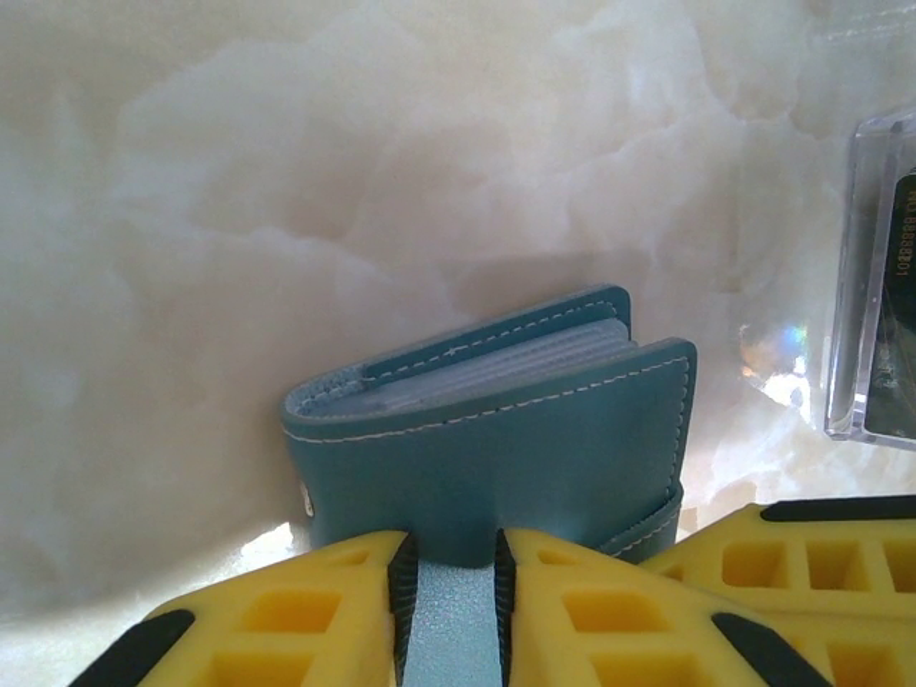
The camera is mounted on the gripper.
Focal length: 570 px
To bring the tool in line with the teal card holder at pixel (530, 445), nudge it right.
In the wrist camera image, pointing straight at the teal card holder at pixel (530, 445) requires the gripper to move up.
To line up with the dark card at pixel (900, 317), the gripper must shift right.
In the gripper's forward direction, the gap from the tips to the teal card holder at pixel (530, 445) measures 0.007 m.
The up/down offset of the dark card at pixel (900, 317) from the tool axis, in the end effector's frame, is 0.007 m up.
